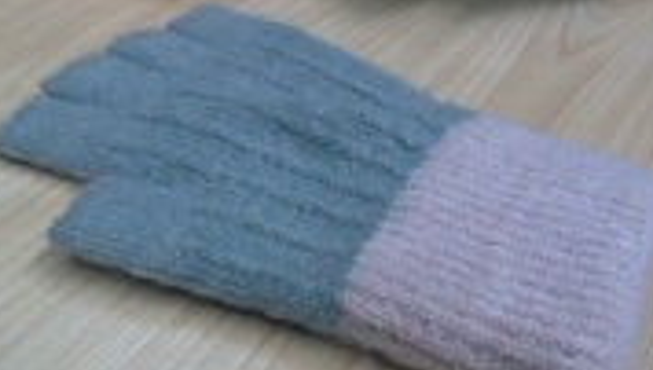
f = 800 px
Seen from the camera, of the surface at x=467, y=232 and the surface at x=438, y=104 the further one is the surface at x=438, y=104.
Seen from the camera, of the surface at x=295, y=133 and the surface at x=599, y=38 the further one is the surface at x=599, y=38.
Seen from the camera, of the surface at x=111, y=49 and the surface at x=464, y=38 the further one is the surface at x=464, y=38.
From where the picture was taken, the surface at x=350, y=9 is about 282 mm away.
